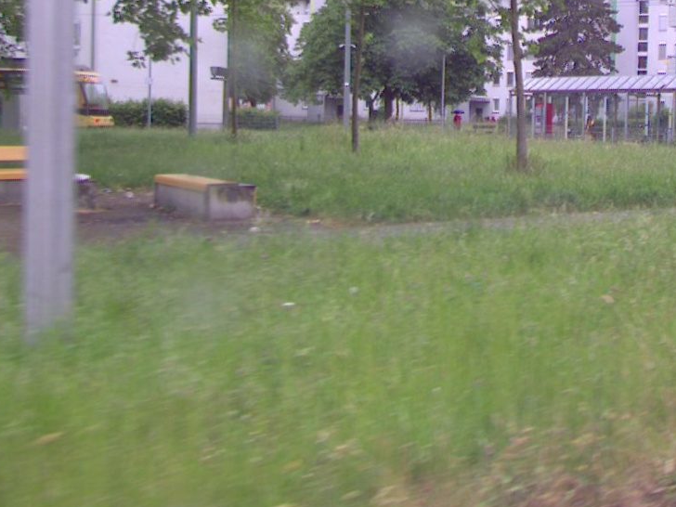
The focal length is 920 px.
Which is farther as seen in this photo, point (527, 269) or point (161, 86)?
point (161, 86)

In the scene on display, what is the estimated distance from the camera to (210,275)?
6.47 meters

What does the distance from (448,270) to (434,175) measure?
9.44 metres

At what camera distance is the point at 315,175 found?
630 inches

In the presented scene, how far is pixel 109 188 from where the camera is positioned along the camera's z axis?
1506cm

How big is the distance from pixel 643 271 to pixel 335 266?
7.38 ft

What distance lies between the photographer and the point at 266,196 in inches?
538

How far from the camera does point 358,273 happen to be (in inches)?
274

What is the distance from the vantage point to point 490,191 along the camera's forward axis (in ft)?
46.3

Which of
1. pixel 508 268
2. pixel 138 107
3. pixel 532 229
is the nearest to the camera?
pixel 508 268

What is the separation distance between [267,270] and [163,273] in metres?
0.76

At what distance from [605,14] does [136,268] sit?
75.1 metres

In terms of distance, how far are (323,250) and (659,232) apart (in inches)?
117

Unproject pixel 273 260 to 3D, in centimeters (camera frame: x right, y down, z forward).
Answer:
(-44, 4, 690)

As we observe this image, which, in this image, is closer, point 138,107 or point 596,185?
point 596,185

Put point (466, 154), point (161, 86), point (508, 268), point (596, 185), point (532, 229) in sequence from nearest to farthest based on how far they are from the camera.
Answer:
point (508, 268) < point (532, 229) < point (596, 185) < point (466, 154) < point (161, 86)

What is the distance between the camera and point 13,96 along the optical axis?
37023 millimetres

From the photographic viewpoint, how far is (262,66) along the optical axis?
79.0 m

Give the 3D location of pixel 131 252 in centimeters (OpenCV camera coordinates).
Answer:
(-128, -3, 624)

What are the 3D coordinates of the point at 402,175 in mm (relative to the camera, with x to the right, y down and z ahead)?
(1090, -1255, 15538)

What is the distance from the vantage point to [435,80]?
160 ft

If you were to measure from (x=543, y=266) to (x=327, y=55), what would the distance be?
1738 inches
